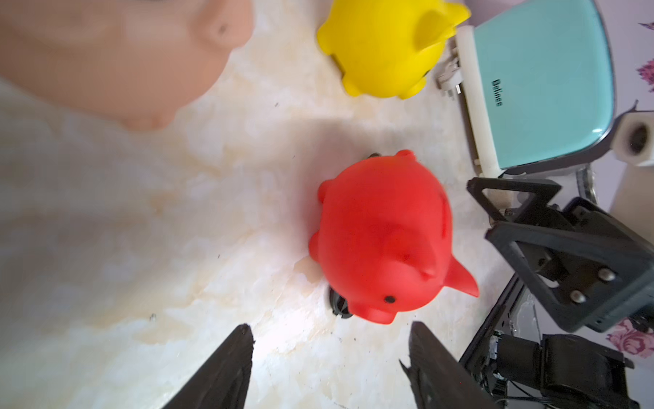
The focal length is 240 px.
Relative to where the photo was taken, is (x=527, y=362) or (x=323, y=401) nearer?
(x=323, y=401)

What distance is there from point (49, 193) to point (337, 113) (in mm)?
220

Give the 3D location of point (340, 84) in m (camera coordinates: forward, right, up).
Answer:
(0.265, 0.016, 0.123)

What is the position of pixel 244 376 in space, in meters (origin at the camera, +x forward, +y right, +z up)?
(0.091, -0.030, -0.059)

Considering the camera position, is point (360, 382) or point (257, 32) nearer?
point (257, 32)

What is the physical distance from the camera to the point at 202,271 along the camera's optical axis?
0.535ft

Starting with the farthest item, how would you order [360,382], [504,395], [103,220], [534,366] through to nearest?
1. [504,395]
2. [534,366]
3. [360,382]
4. [103,220]

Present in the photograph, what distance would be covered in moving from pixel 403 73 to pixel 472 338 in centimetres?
40.6

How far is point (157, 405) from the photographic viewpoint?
5.60 inches

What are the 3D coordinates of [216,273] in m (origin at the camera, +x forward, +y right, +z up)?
(0.168, -0.076, -0.044)

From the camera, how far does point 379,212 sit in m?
0.15

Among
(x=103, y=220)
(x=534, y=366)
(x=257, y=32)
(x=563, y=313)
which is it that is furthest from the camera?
(x=534, y=366)

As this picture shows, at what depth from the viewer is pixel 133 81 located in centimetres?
8.9

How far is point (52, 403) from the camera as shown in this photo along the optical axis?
0.386ft

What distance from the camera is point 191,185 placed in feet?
0.54

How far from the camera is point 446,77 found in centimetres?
40.2

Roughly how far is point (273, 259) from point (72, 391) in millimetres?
119

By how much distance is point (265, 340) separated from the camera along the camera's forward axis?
0.609 ft

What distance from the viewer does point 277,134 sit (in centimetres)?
20.9

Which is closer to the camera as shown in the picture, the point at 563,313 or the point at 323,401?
the point at 563,313

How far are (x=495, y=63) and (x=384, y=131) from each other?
0.29m

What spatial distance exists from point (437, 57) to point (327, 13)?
0.422 feet

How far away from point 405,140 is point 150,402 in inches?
13.53
